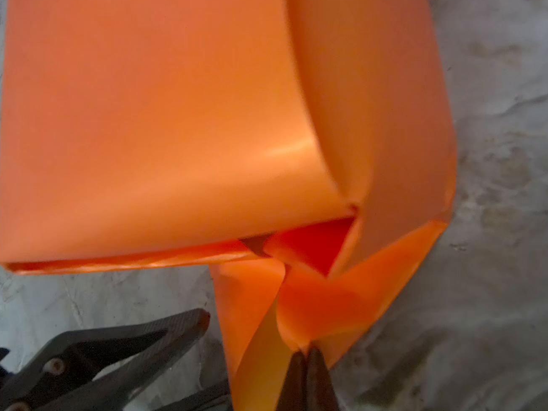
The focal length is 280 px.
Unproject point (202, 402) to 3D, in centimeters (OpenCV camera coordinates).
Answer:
(-3.4, 9.0, 14.4)

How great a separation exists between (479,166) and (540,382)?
0.203 ft

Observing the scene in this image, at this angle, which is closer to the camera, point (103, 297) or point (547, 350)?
point (547, 350)

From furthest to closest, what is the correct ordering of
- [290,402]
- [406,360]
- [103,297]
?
1. [103,297]
2. [406,360]
3. [290,402]

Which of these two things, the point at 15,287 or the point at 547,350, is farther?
the point at 15,287

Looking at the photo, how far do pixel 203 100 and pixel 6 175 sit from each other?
0.093m

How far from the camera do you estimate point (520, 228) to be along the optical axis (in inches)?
3.05

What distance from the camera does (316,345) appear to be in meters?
0.089

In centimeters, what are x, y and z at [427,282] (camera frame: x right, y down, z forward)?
(5.4, 2.5, 9.3)

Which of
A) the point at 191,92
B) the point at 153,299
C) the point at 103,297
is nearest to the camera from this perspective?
the point at 191,92

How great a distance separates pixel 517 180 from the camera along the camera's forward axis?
78 millimetres

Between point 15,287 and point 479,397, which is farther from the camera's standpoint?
point 15,287

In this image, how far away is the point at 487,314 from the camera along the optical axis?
82mm

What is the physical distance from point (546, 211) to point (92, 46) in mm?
128

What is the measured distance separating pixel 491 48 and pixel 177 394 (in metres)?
0.217

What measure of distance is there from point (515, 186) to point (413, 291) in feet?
0.148

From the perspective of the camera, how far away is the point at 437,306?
3.59 inches

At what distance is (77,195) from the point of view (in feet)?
0.240

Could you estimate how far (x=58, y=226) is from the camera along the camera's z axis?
0.081 m

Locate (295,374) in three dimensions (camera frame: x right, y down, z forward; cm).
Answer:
(0.7, 4.6, 8.2)

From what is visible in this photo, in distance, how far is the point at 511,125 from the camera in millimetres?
79

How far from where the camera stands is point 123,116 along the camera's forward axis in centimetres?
6.3

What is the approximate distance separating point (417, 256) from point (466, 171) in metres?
0.031
